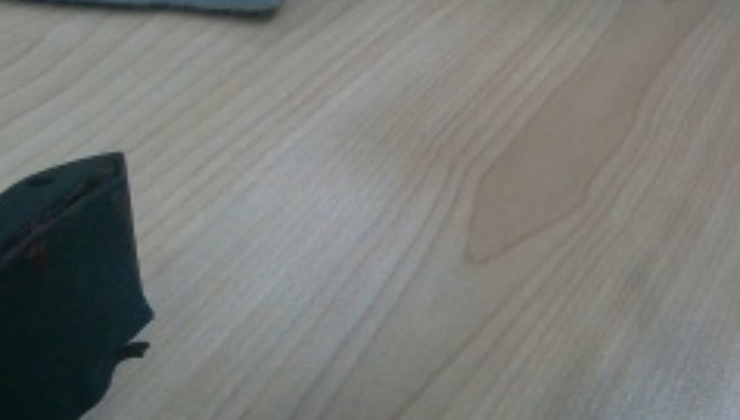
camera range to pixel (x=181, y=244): 14.5 centimetres
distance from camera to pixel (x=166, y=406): 12.4 centimetres
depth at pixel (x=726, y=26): 20.5 centimetres
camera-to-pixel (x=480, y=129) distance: 17.1 centimetres
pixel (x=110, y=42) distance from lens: 18.5 centimetres
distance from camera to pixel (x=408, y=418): 12.4 centimetres
